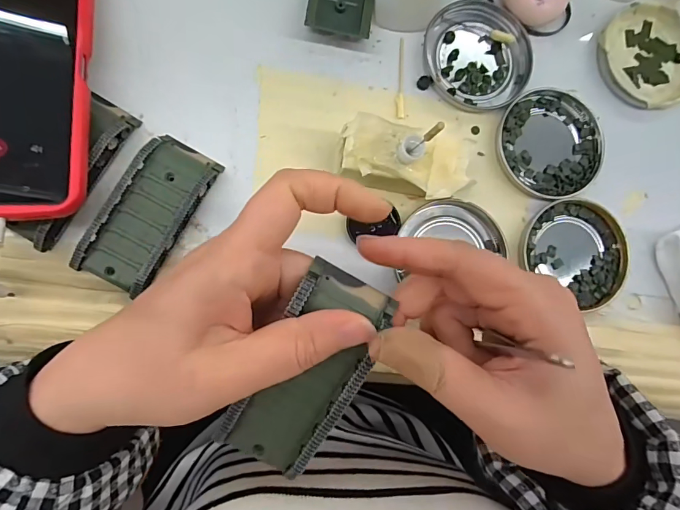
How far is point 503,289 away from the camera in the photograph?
0.520 ft

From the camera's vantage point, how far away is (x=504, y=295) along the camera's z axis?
0.520 ft

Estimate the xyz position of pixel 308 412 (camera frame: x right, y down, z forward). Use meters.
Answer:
(-0.014, 0.071, 0.183)

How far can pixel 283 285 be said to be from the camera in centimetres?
17.5

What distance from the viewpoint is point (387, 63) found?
0.289 meters

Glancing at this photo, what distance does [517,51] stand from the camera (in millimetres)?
300

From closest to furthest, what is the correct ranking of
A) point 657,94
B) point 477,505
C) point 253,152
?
point 477,505, point 253,152, point 657,94

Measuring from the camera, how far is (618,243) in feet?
0.967

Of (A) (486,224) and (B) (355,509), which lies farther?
(A) (486,224)

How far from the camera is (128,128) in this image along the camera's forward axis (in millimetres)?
253

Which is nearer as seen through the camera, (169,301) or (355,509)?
(169,301)

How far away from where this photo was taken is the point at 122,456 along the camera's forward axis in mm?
190

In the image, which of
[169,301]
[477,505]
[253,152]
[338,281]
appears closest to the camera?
[169,301]

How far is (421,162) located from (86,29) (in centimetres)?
21.9

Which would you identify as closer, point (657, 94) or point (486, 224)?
point (486, 224)

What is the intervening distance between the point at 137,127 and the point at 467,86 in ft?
0.745

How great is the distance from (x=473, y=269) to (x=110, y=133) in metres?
0.222

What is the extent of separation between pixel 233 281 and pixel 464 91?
232 millimetres

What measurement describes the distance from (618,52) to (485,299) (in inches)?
10.89

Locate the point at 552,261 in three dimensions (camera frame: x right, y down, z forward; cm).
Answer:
(15.1, 0.5, 29.0)

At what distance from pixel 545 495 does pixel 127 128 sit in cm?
30.7

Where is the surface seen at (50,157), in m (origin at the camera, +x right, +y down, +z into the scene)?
(-0.157, -0.053, 0.221)

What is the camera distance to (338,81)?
0.934 ft
